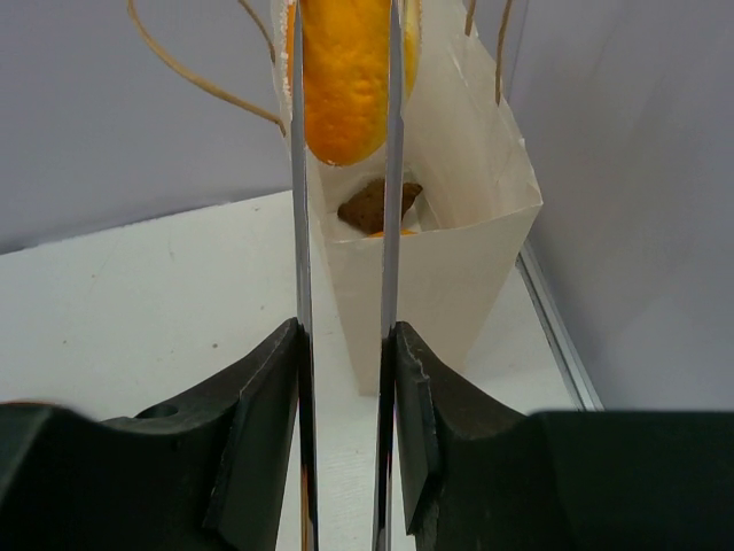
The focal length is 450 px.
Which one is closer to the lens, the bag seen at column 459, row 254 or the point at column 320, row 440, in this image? The bag seen at column 459, row 254 is closest.
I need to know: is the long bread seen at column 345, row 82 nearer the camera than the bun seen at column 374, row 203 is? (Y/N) Y
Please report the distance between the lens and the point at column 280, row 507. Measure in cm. About 11.4 centimeters.
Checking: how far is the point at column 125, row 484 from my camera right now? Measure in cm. Maybe 4.8 centimeters.
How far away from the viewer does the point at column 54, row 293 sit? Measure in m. It's 0.619 meters away.
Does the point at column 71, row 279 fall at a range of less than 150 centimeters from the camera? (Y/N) Y
